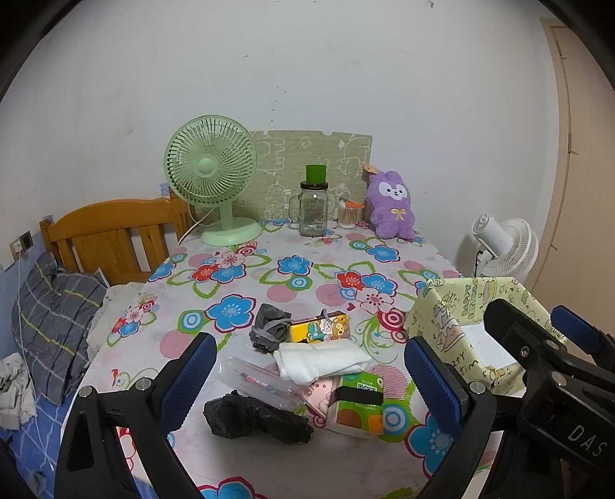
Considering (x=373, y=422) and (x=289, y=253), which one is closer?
(x=373, y=422)

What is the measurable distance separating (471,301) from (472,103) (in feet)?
2.555

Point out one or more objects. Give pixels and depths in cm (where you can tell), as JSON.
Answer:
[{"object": "green pack", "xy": [359, 404], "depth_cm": 20.0}, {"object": "yellow pack", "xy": [319, 326], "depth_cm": 27.6}, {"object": "table", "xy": [268, 245], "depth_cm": 57.4}, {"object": "clear bag", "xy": [253, 381]}, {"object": "jar", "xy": [313, 209], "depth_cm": 58.9}]

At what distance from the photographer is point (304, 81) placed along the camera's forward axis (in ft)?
1.727

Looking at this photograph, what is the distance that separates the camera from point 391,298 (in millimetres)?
400

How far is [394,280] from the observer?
44.8 cm

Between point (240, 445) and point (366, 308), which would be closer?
point (240, 445)

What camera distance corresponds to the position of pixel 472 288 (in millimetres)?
278

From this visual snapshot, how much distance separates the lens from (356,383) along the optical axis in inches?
8.69

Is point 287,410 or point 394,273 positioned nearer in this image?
point 287,410

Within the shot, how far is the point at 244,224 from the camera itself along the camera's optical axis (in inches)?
25.39

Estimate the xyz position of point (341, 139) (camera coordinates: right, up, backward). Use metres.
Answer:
(0.093, 0.384, -0.626)

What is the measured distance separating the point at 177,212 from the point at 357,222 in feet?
1.911

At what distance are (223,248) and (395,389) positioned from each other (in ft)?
1.590

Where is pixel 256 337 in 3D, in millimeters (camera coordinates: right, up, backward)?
(-66, -86, -280)

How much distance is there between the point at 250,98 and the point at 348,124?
0.299 metres

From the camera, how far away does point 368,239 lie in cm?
61.8

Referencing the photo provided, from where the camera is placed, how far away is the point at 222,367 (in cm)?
23.7
